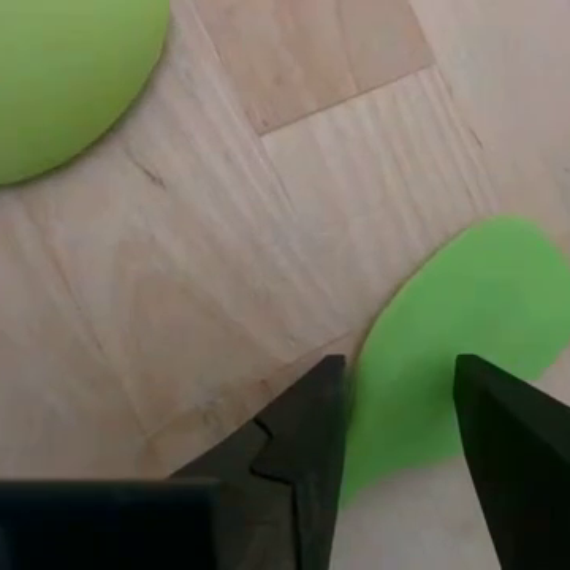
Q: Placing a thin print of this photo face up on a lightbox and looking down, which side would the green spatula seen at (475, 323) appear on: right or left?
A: right
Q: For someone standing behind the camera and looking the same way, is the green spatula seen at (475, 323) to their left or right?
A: right
